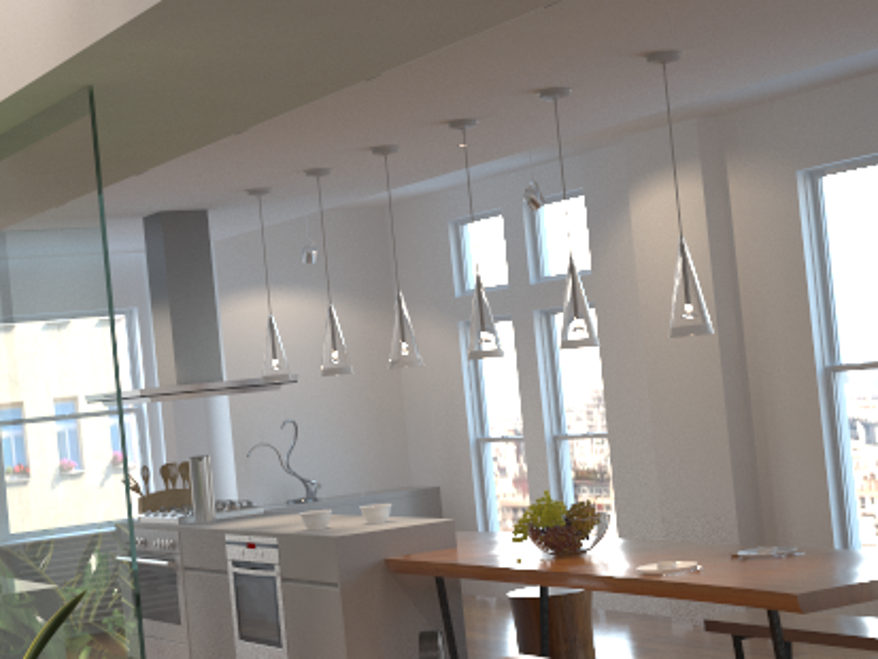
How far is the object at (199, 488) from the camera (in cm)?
996.8
